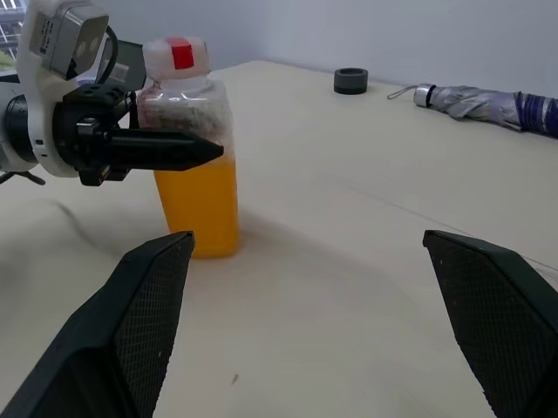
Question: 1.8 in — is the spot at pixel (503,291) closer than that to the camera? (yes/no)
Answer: No.

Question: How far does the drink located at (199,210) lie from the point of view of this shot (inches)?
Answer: 10.7

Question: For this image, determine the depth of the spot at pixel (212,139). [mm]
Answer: 246

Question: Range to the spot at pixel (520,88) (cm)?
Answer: 54.7

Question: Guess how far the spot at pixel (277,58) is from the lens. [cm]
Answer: 88.9

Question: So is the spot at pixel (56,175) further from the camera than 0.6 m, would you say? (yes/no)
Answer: No.

